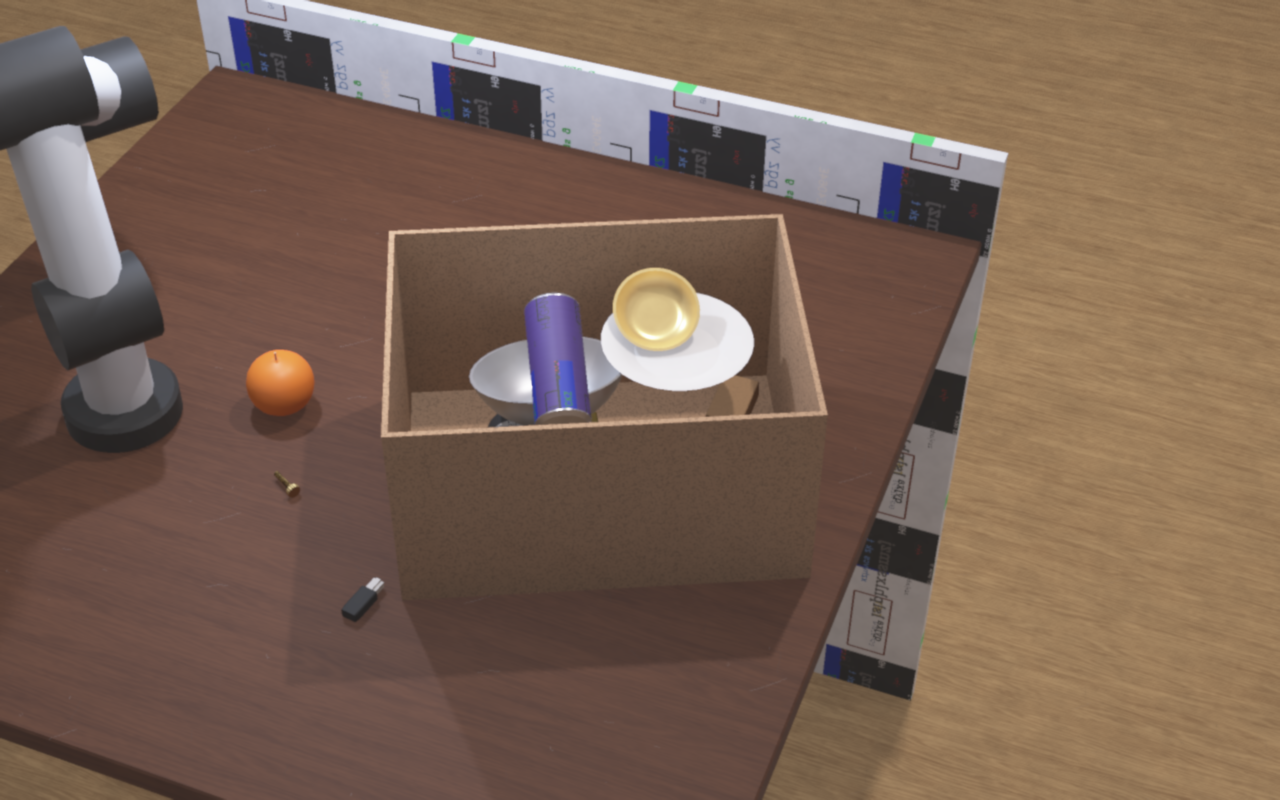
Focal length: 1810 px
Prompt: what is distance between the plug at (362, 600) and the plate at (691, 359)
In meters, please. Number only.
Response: 0.40

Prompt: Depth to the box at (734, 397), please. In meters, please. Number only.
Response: 1.85

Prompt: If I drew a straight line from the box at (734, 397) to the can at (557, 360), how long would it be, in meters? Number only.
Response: 0.24

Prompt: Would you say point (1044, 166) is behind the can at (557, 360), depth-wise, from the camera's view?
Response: yes

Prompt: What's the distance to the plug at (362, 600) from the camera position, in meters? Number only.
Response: 1.74

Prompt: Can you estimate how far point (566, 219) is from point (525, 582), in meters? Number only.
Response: 0.60

